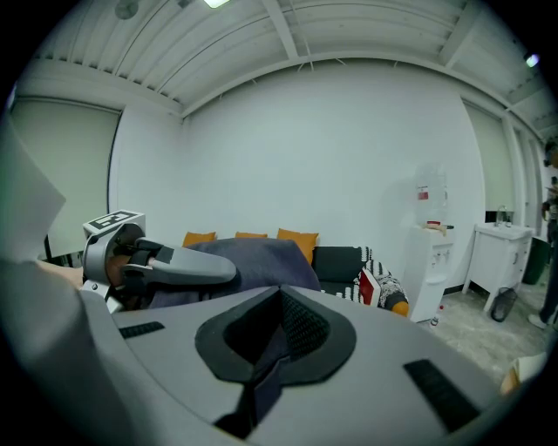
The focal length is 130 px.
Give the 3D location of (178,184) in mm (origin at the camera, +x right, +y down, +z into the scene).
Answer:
(-1633, -600, 1755)

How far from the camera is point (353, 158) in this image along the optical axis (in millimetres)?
1064

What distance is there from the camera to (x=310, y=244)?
1.095m

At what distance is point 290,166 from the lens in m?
1.264

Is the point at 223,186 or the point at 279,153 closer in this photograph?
the point at 279,153

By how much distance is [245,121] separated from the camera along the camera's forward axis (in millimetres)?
1392

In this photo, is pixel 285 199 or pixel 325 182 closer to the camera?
pixel 325 182

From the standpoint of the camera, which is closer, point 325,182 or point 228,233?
point 325,182

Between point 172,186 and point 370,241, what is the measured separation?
8.734 feet

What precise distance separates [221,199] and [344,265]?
5.153 feet

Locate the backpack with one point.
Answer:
(252,260)

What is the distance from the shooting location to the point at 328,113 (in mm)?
1083

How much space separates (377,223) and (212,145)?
2.218m

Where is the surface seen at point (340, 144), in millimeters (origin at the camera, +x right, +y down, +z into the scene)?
(571, -741, 1088)

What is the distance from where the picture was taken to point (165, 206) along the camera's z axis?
1555 millimetres

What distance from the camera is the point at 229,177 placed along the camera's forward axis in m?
1.516

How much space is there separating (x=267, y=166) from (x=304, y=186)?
466 mm

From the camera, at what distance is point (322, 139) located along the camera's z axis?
3.736 feet
